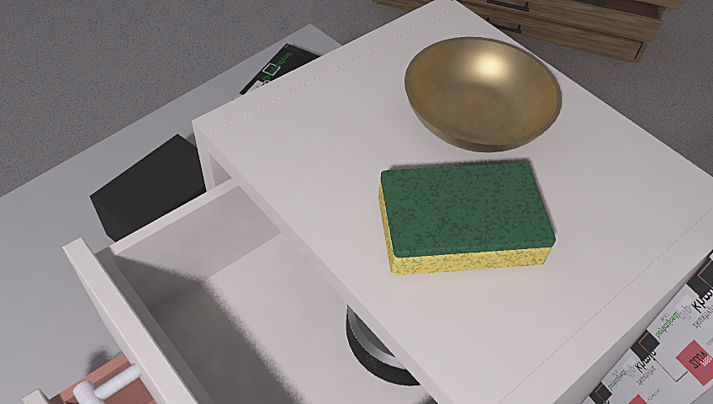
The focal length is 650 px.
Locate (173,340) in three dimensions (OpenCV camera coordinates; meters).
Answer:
(-0.125, 0.095, 0.446)

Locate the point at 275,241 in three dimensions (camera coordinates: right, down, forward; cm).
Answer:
(-6.2, 3.0, 50.0)

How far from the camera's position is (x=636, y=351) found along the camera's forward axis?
0.46 metres

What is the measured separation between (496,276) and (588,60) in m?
1.86

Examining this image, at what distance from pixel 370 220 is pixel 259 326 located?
0.450 feet

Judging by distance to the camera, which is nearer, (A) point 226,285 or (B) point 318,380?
(B) point 318,380

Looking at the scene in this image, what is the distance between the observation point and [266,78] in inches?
30.01

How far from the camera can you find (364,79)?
1.453 ft

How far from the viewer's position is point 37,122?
1754 millimetres

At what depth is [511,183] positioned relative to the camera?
360 millimetres

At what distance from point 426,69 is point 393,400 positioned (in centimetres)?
21.7

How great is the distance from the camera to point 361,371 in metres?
0.44

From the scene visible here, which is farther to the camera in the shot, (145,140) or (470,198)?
(145,140)

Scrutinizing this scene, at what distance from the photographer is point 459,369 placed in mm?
318

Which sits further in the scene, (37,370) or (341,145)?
(37,370)

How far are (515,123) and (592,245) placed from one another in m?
0.10

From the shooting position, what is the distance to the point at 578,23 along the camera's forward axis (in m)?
1.84
